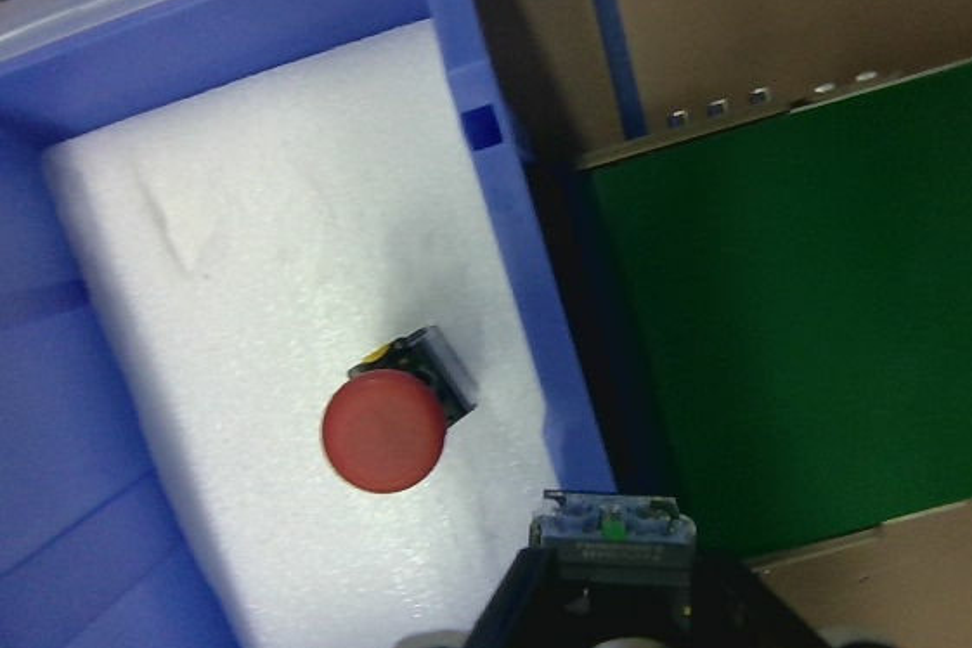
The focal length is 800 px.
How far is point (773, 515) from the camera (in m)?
0.282
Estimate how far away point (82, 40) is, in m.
0.242
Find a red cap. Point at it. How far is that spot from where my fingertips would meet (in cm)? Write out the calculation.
Where the fingertips would meet: pixel (621, 590), depth ~ 16.0 cm
Red cap: pixel (383, 420), depth ~ 23.5 cm
Ahead = object depth - fingertip depth = 23.5 - 16.0 = 7.5 cm
Right of the fingertips ~ -6.4 cm
Down from the fingertips ~ -2.3 cm
Distance = sqrt(ahead**2 + right**2 + down**2) = sqrt(7.5**2 + (-6.4)**2 + (-2.3)**2) = 10.1 cm
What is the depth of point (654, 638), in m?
0.139
